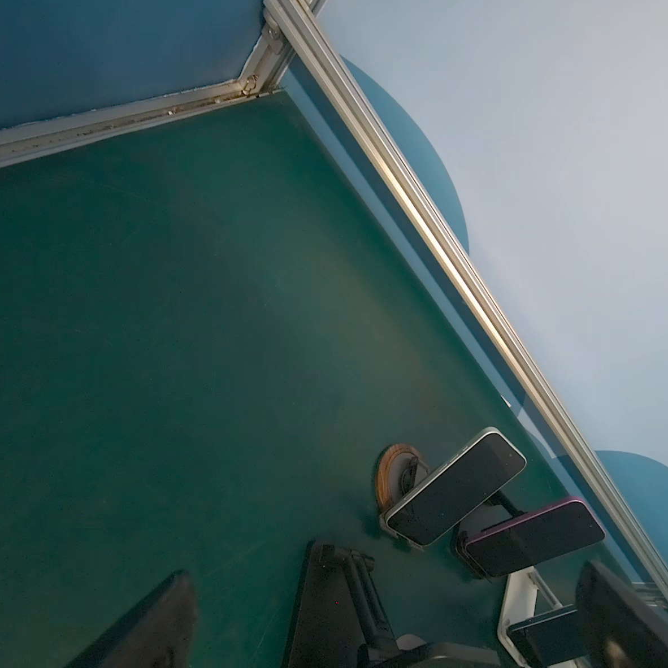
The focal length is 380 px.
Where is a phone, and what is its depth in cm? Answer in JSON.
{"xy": [451, 492], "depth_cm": 37.2}
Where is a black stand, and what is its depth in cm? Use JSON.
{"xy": [342, 619], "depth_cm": 32.6}
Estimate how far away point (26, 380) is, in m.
0.233
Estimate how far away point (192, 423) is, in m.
0.294
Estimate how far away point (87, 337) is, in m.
0.262
